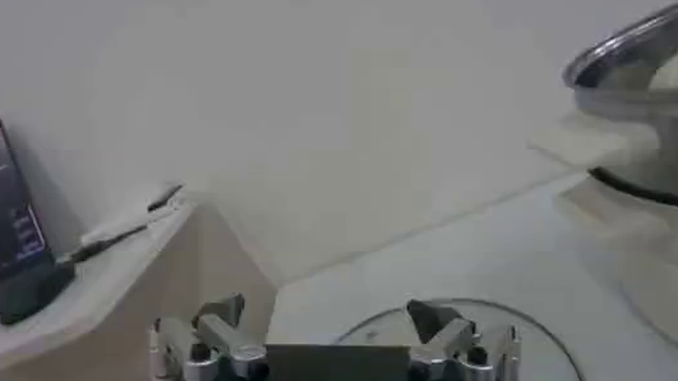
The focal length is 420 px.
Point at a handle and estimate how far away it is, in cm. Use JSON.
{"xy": [591, 142], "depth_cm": 27.2}
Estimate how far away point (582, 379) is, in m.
0.348
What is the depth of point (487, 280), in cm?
51.2
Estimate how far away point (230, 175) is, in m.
0.698
